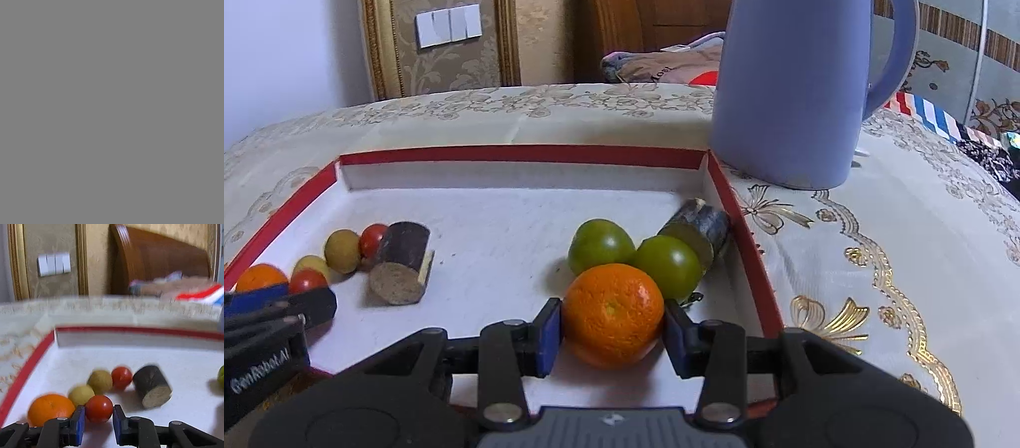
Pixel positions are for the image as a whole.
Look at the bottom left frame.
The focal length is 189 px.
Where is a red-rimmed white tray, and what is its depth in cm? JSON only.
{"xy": [25, 373], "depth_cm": 19.8}
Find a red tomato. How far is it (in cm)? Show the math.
Position in the image: (99, 408)
Endpoints: (97, 395), (100, 423)
Size in the image = √((100 - 97)² + (423 - 395)²) = 28 px
Actual size ≈ 2.4 cm
Distance from the camera = focal length · actual size / size in the image = 189 · 2.4 / 28 = 16.2 cm
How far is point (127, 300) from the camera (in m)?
0.524
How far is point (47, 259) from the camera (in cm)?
77.6
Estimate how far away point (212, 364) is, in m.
0.248
